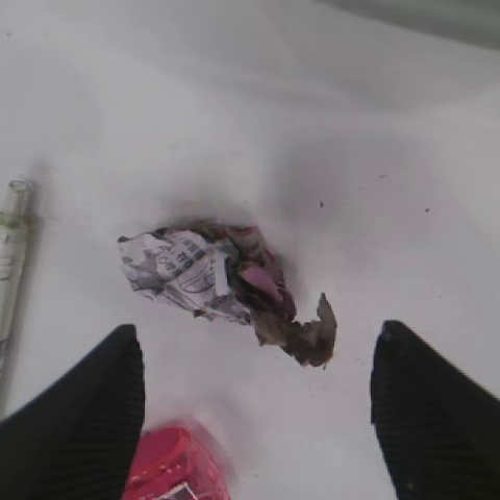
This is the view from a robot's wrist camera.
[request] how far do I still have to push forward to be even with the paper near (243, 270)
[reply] approx. 2.9cm
